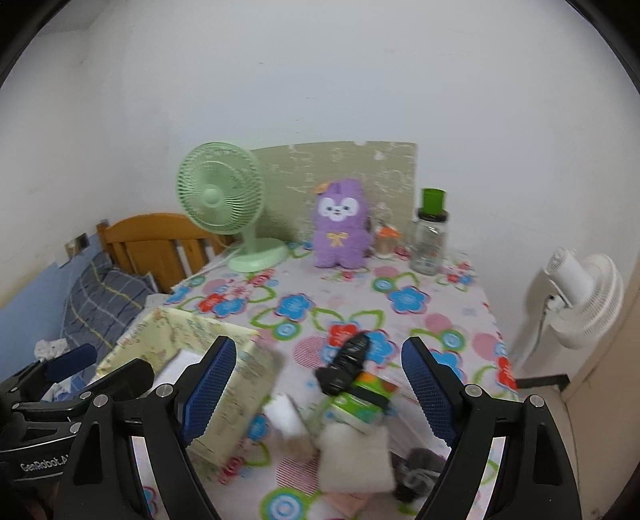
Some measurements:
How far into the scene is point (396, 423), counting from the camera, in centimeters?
25.2 cm

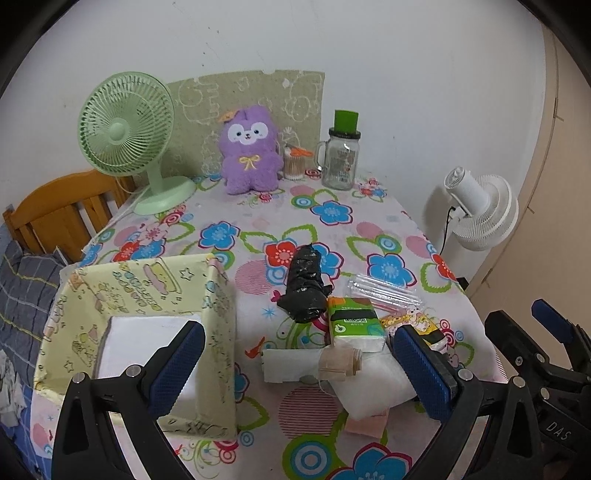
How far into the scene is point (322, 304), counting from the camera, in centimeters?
24.7 cm

